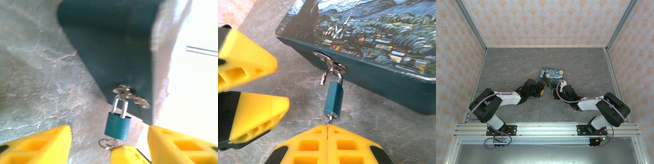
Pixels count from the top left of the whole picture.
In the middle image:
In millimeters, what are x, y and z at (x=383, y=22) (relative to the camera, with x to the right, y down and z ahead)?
(33, -35, 80)

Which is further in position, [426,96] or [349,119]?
[349,119]

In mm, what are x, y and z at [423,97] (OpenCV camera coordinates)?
(56, 10, 78)

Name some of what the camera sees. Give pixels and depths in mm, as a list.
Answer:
- tiny teal-blue padlock [333,101]: 104 mm
- painted tin box [381,37]: 76 mm
- latch [328,63]: 119 mm
- key [330,117]: 104 mm
- desk [388,130]: 121 mm

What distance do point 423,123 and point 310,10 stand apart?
14.6 cm

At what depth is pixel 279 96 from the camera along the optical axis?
0.507 feet

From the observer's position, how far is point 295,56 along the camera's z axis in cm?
24.7

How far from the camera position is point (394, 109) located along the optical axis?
126mm

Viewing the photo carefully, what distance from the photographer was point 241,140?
130 millimetres

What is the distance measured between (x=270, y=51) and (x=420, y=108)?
0.305m

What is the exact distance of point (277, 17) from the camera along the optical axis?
1.219 ft

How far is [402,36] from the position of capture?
0.070 m

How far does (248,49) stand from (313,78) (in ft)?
0.373

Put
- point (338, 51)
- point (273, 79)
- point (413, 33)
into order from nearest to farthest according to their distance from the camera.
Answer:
point (413, 33)
point (338, 51)
point (273, 79)

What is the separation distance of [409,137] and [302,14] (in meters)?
0.155

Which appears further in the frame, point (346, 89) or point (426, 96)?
point (346, 89)

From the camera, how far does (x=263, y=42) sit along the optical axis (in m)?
0.347

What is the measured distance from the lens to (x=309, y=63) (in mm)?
218
